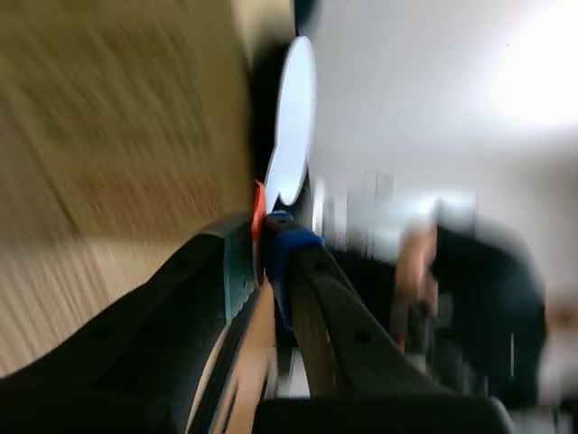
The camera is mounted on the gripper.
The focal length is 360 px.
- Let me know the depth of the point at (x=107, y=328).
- Roughly 6.3 cm.
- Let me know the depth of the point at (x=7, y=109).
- Roughly 14.3 cm.
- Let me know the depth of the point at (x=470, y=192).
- Roughly 235.4 cm.
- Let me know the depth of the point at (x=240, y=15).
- Roughly 11.3 cm.
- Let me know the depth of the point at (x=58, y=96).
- Roughly 13.6 cm.
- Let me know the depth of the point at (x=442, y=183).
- Roughly 239.8 cm.
